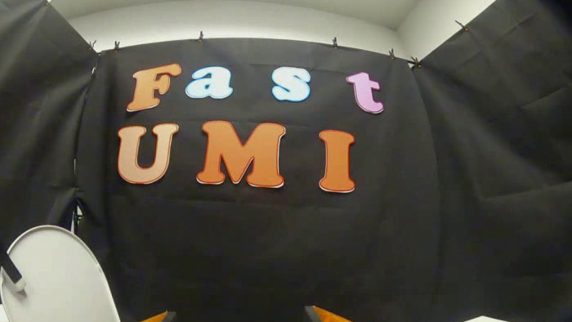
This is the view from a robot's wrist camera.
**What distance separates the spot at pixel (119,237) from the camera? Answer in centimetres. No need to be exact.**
about 109 cm

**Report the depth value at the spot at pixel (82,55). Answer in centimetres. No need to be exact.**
about 117 cm

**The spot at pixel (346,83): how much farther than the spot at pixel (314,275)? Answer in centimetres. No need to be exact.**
about 31 cm

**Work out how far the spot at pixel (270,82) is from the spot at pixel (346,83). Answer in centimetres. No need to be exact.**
about 42 cm

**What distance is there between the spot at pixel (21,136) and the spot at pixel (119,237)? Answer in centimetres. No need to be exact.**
about 78 cm

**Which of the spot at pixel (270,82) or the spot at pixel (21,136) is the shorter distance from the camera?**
the spot at pixel (21,136)

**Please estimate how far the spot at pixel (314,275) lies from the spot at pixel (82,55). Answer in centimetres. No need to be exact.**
about 192 cm

